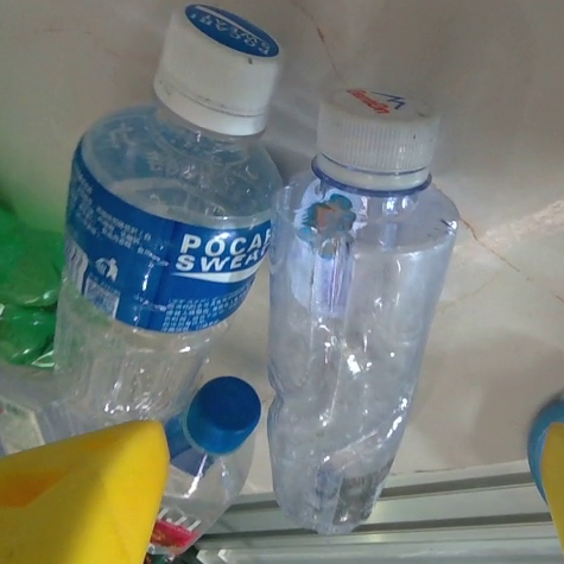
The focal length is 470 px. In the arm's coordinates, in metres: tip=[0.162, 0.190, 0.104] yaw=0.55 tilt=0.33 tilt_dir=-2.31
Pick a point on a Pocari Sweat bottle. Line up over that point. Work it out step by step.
Pocari Sweat bottle: pixel (160, 267)
Going straight down, the gripper lands at: (408, 313)
Offset right in the image ≈ -0.069 m
Offset up in the image ≈ 0.010 m
Image right, in the arm's axes = (cos(yaw), sin(yaw)) = (cos(0.55), sin(0.55)) = (0.853, 0.523)
Image up, in the arm's axes = (-sin(yaw), cos(yaw)) = (-0.523, 0.853)
Move = offset right × image right + offset up × image up = -0.069 × (0.853, 0.523) + 0.010 × (-0.523, 0.853) = (-0.064, -0.028) m
Target = tip + move = (0.162, 0.190) + (-0.064, -0.028) = (0.098, 0.162) m
Distance to move = √((-0.064)² + (-0.028)²) = 0.070 m
Lined up before the move (within 0.02 m)? 0.070 ≥ 0.02, so no
